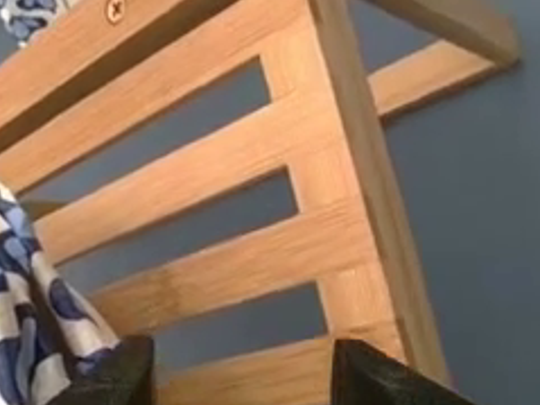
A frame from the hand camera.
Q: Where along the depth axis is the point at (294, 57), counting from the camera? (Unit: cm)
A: Approximately 17.1 centimeters
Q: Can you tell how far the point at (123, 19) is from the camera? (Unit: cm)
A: Approximately 20.4 centimeters
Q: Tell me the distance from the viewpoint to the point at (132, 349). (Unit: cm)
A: Approximately 9.7 centimeters
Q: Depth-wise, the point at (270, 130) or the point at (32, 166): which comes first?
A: The point at (270, 130)
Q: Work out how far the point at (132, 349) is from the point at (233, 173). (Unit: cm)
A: Approximately 8.7 centimeters
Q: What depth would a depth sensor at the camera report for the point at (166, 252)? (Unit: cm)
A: Approximately 41.1 centimeters
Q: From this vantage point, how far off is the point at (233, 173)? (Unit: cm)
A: Approximately 17.9 centimeters
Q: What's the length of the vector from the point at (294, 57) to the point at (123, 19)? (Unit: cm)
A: Approximately 5.9 centimeters
